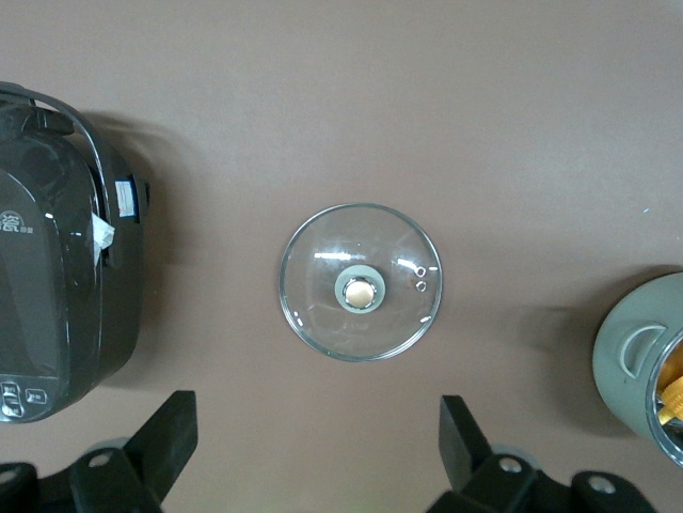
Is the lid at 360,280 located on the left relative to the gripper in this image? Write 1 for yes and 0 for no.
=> 0
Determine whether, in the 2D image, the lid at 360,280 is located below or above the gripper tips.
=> Above.
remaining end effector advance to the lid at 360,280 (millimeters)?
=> 400 mm.
